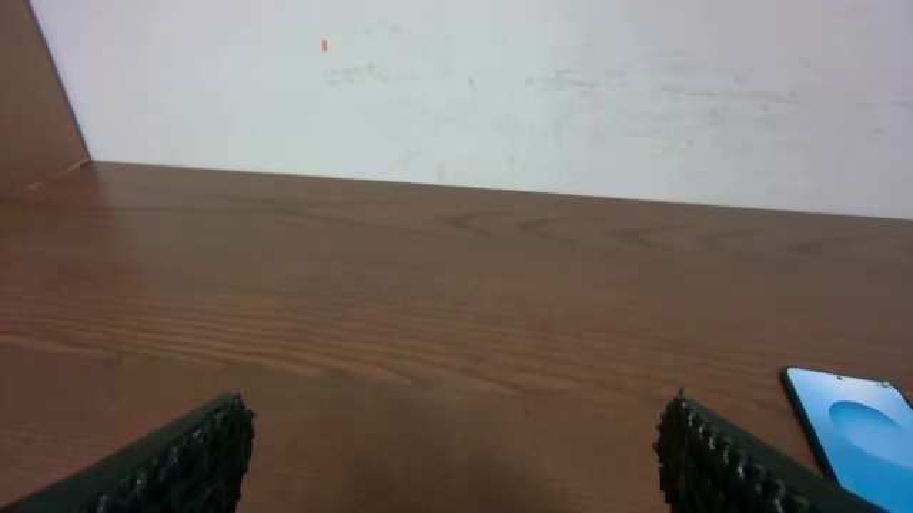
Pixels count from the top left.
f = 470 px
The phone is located 35cm from the end effector's fingertips.
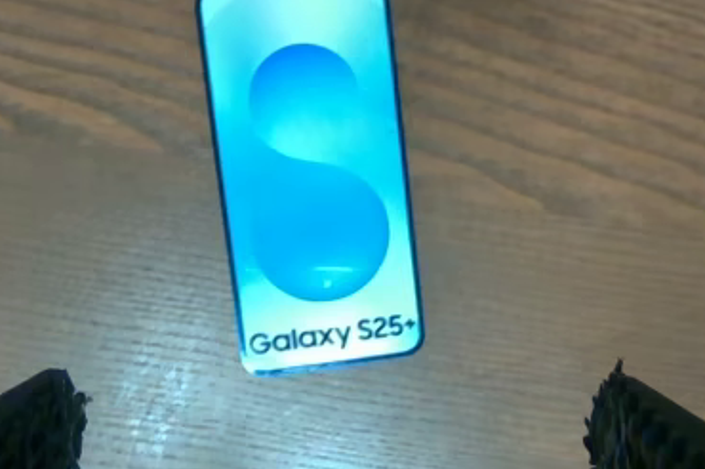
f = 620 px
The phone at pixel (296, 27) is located 18cm from the end effector's fingertips.
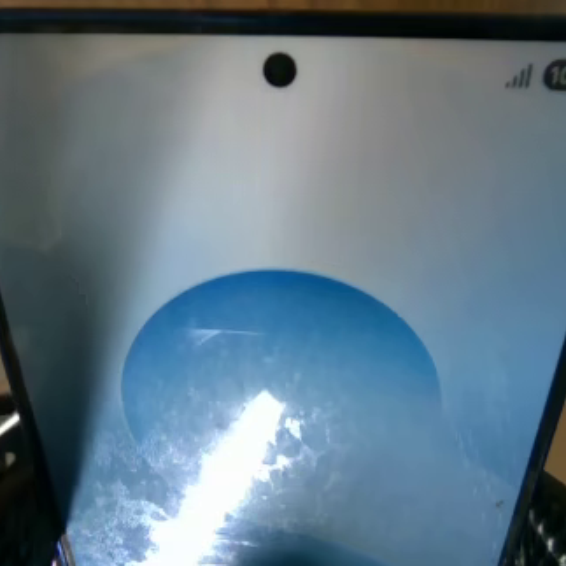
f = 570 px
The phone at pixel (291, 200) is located 5cm from the end effector's fingertips.
